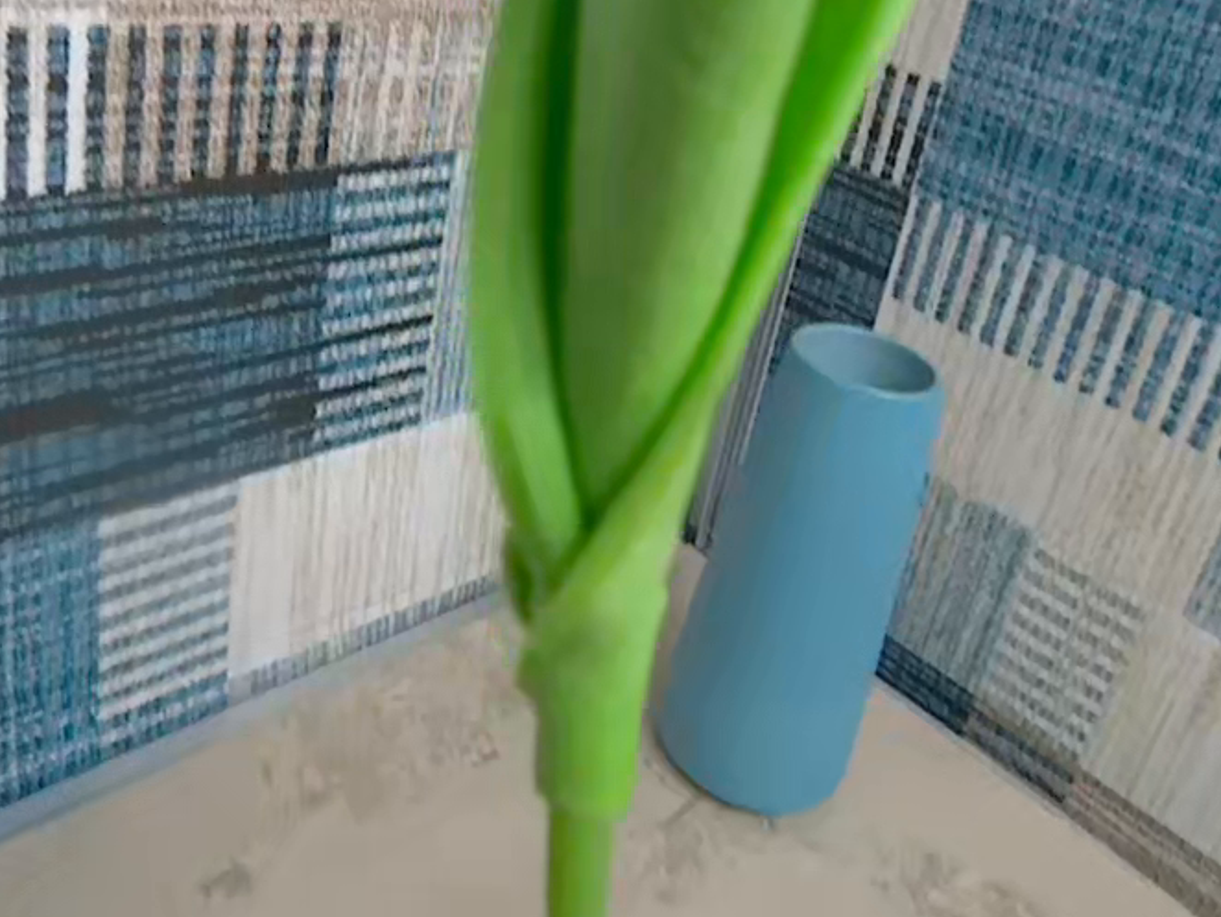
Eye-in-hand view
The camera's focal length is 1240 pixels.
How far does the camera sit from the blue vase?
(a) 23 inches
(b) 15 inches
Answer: a
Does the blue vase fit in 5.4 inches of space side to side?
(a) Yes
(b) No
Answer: a
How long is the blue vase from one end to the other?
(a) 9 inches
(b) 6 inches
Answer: a
